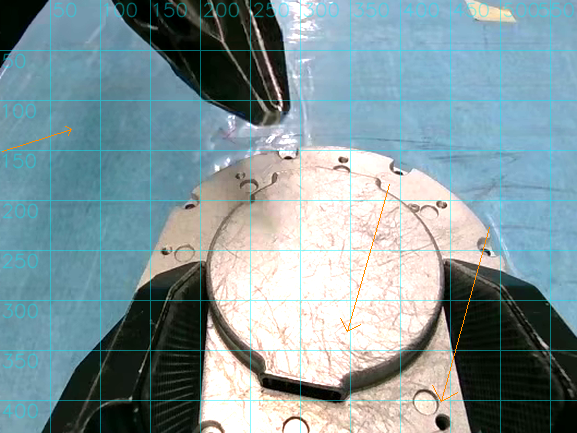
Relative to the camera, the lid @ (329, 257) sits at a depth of 10 cm.
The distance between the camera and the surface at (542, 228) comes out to 16 cm.
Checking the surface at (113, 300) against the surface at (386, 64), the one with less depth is the surface at (113, 300).
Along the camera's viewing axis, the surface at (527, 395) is 7 cm out.
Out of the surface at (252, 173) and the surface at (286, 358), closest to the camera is the surface at (286, 358).
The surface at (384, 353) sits 8 cm from the camera.
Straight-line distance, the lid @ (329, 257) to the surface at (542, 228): 11 cm.
